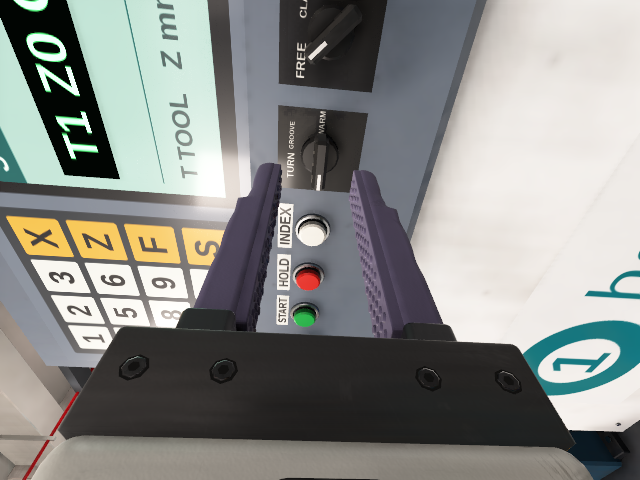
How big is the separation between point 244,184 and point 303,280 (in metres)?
0.10

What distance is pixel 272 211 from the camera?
12.7 cm

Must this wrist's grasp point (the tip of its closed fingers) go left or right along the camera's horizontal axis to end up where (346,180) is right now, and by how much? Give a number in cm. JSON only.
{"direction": "right", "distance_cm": 2.2}

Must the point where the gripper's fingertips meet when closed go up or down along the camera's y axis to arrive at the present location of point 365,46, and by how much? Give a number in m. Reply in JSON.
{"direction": "up", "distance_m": 0.086}

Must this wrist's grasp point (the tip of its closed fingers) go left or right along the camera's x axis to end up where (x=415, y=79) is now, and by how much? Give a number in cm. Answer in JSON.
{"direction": "right", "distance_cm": 6.3}

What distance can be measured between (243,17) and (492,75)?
16.9 centimetres

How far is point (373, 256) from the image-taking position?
4.19 inches

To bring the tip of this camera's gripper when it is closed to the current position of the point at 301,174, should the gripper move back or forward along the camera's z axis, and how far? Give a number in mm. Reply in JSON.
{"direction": "forward", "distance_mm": 74}

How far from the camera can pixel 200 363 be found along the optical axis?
0.06 metres

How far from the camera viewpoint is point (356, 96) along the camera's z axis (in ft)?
0.69

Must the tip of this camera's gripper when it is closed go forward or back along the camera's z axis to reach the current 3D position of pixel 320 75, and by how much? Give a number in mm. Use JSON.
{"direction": "forward", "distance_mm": 35}

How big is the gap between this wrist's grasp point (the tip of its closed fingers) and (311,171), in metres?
0.07

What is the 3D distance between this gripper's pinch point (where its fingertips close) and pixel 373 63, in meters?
0.09

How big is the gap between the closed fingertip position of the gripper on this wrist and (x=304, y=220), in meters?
0.10

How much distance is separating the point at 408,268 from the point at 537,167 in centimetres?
23.2

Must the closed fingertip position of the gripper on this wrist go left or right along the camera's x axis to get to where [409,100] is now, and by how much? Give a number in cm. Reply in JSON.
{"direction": "right", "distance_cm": 6.1}

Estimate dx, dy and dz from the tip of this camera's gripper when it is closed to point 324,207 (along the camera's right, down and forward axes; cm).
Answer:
(0.6, 0.4, 9.2)

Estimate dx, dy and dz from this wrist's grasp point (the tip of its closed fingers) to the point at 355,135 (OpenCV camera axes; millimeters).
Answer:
(27, -43, 58)

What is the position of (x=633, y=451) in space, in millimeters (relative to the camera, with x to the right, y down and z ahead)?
(1110, 749, 1133)

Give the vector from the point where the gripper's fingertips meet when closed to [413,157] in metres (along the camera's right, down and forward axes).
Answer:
(0.070, -0.030, 0.068)
